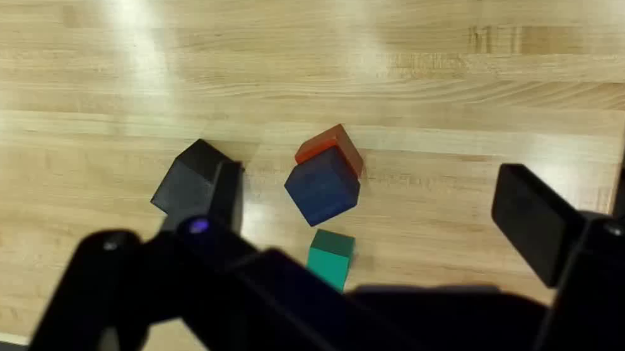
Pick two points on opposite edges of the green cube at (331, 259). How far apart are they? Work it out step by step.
Physical span ≈ 4.6 cm
Edge pixels: (309, 253), (349, 265)
Apparent span = sqrt((349 - 309)^2 + (265 - 253)^2) = 42 px
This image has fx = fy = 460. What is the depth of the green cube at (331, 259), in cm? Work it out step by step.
Depth = focal length * physical span / apparent span = 460 * 4.6 / 42 = 50.4 cm
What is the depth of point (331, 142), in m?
0.468
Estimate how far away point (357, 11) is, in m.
0.471
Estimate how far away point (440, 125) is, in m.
0.483
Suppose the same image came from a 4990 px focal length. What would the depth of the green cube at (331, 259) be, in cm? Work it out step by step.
Depth = focal length * physical span / apparent span = 4990 * 4.6 / 42 = 546.5 cm
